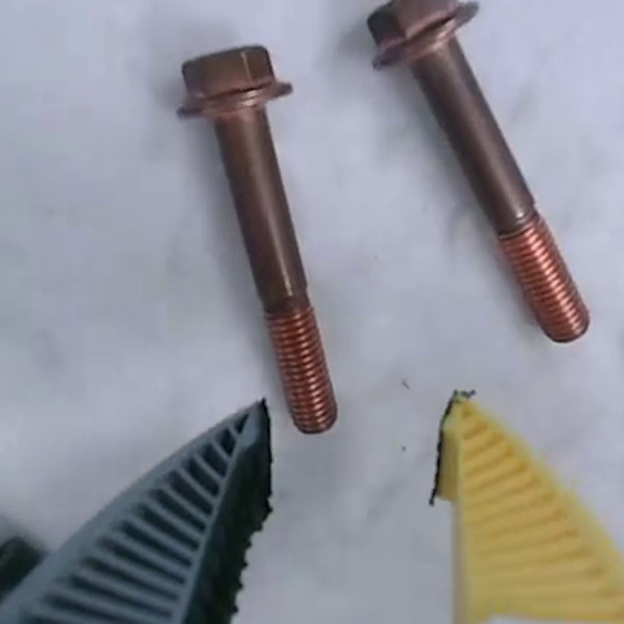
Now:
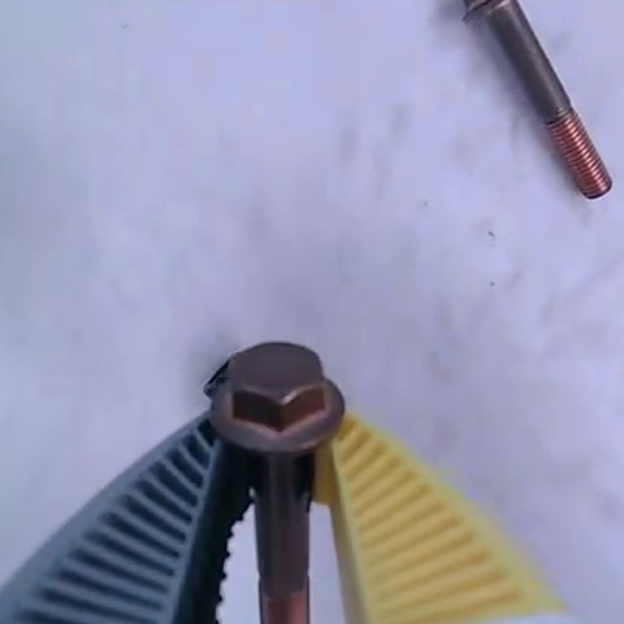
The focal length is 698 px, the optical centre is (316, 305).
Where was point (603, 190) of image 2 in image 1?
[577, 332]
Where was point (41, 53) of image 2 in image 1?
out of view
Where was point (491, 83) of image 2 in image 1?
[417, 160]
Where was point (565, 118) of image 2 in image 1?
[526, 228]
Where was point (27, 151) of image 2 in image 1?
out of view
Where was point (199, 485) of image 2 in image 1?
on the gripper
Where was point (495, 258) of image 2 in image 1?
[414, 417]
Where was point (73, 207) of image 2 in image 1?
out of view
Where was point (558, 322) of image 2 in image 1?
hidden
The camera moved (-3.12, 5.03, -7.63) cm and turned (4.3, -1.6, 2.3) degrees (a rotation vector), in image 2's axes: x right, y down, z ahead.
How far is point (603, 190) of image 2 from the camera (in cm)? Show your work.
Match in image 1: (577, 332)
Lens distortion: small
Corrected for the turn = (577, 332) rotated by (-4.3, 1.6, -2.3) degrees = (603, 374)
Parallax in y = 374 - 190 = 184 px
Pixels from centre = 374 - 305 = 69 px
Depth = (focal length * move down - pixels from centre * move ahead) / parallax = (698 * 5.03 - 69 * (-7.63)) / 184 = (3510.94 - (-526.47)) / 184 = 4037.41 / 184 = 21.9 cm
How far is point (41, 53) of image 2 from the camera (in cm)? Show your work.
Match in image 1: out of view, so can't triangulate
Estimated depth ~ 21.2 cm
